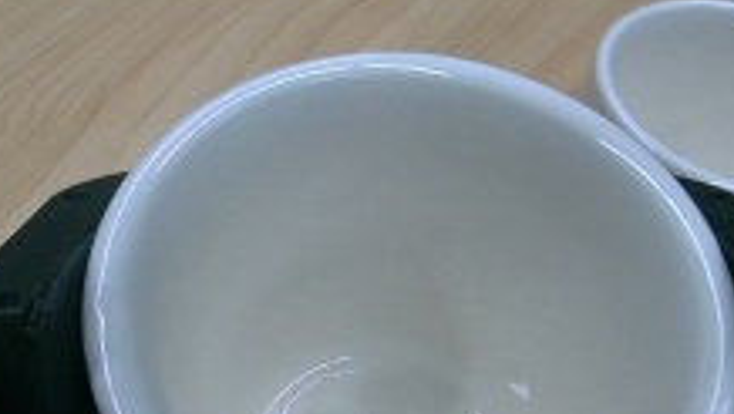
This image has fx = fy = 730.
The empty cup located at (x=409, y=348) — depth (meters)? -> About 0.123 m.
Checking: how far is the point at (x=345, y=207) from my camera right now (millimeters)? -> About 107 mm.
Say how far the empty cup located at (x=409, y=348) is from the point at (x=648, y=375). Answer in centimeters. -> About 4.5 cm.
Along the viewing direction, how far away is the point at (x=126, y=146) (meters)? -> About 0.230 m.
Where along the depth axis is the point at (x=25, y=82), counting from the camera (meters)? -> About 0.245 m.
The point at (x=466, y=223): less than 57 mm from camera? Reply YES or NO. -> NO.
